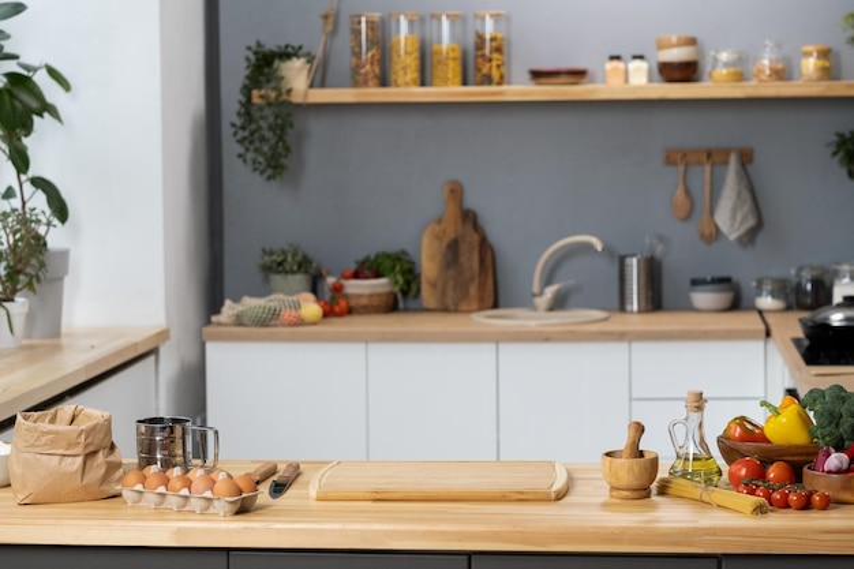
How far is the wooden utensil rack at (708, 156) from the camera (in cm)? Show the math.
Edges: (663, 157), (753, 155)
Physical span ≈ 36.5 cm
Span in the image = √((753 − 663)² + (157 − 155)²) = 90 px
Focal length ≈ 1380 px
Distance from the camera = focal length × physical span ÷ span in the image = 1380 × 36.5 ÷ 90 = 559.7 cm
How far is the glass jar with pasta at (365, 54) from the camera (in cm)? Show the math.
Edges: (365, 13), (367, 87)
Physical span ≈ 29.7 cm
Span in the image = √((367 − 365)² + (87 − 13)²) = 74 px
Distance from the camera = focal length × physical span ÷ span in the image = 1380 × 29.7 ÷ 74 = 553.9 cm
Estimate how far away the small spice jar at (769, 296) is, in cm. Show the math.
Edges: (754, 294), (788, 294)
Physical span ≈ 13.6 cm
Span in the image = 788 − 754 = 34 px
Distance from the camera = focal length × physical span ÷ span in the image = 1380 × 13.6 ÷ 34 = 552.0 cm
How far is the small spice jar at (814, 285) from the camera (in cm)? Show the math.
Edges: (812, 265), (812, 310)
Physical span ≈ 17.7 cm
Span in the image = 310 − 265 = 45 px
Distance from the camera = focal length × physical span ÷ span in the image = 1380 × 17.7 ÷ 45 = 542.8 cm
